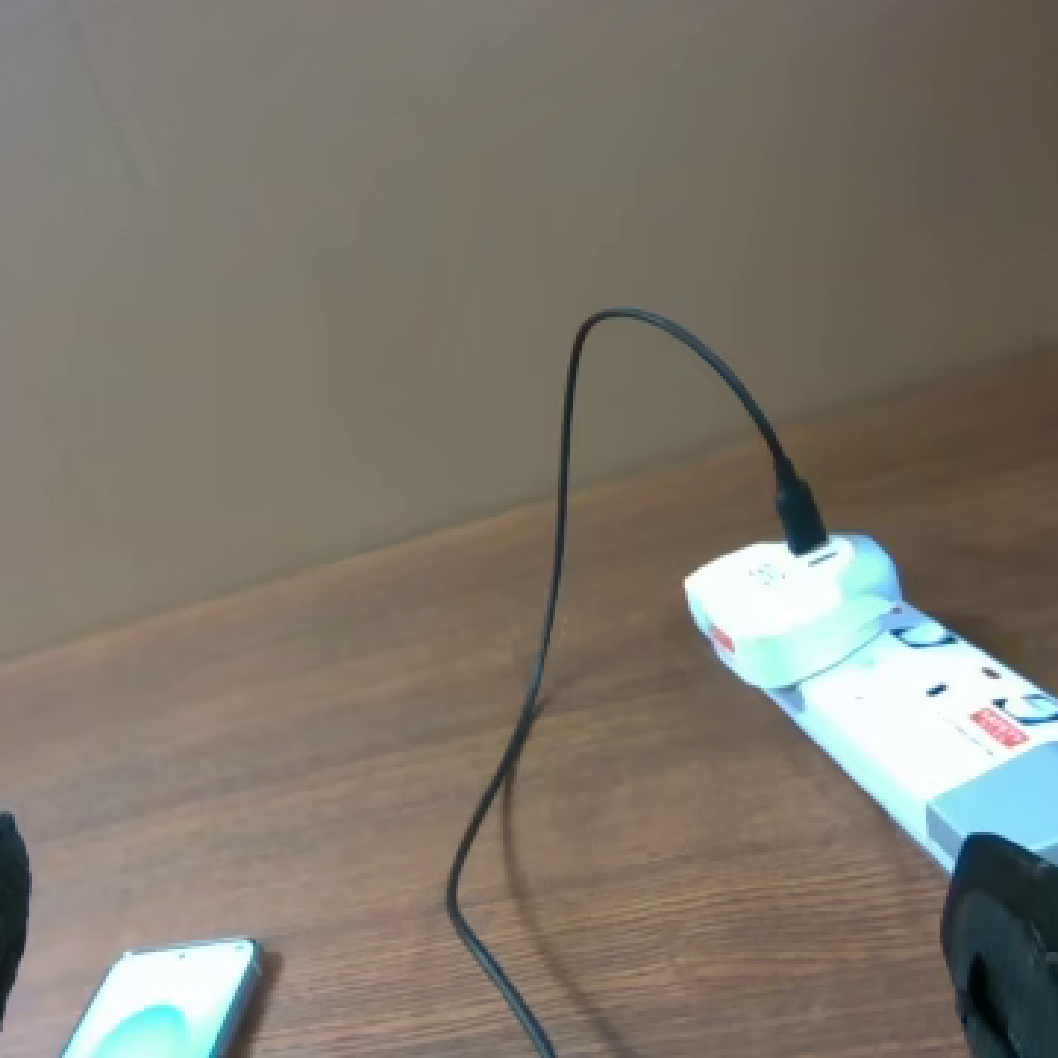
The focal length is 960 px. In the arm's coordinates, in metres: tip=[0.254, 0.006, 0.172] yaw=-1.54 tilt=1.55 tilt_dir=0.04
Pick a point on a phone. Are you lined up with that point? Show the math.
Phone: pixel (174, 988)
Spot straight below the gripper: below the image
Gap right in the image ≈ -0.186 m
Gap up in the image ≈ 0.170 m
Image right, in the arm's axes = (cos(yaw), sin(yaw)) = (cos(-1.54), sin(-1.54)) = (0.031, -1.000)
Image up, in the arm's axes = (-sin(yaw), cos(yaw)) = (1.000, 0.031)
Move = gap right × image right + gap up × image up = -0.186 × (0.031, -1.000) + 0.170 × (1.000, 0.031) = (0.164, 0.191) m
New position = tip + move = (0.254, 0.006) + (0.164, 0.191) = (0.418, 0.197) m
Distance to move = √(0.164² + 0.191²) = 0.252 m
Lined up (within 0.02 m)? 0.252 ≥ 0.02, so no
